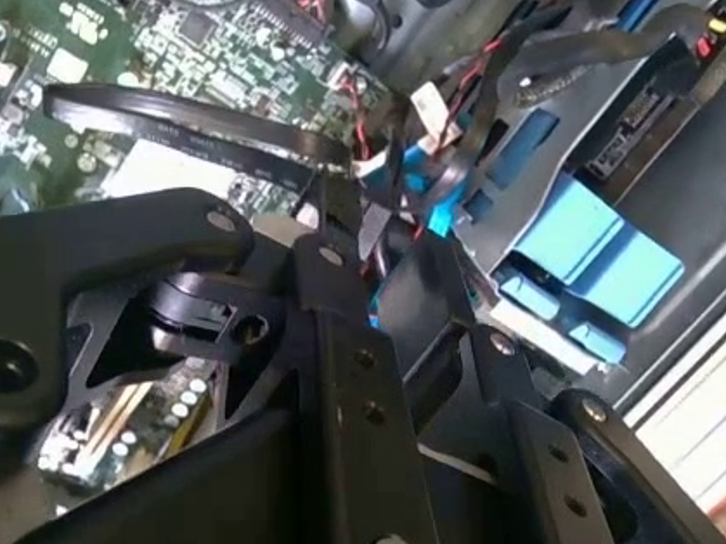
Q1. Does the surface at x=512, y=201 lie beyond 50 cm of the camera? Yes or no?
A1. No

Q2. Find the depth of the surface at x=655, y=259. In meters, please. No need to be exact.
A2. Approximately 0.21 m.

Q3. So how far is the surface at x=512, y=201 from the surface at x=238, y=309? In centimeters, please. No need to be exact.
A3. I'd say 14 cm.

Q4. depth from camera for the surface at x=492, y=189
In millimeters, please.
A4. Close to 234 mm.

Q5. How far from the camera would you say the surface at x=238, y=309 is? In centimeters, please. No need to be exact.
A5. About 10 cm from the camera.

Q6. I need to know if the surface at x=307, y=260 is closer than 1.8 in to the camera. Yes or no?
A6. No

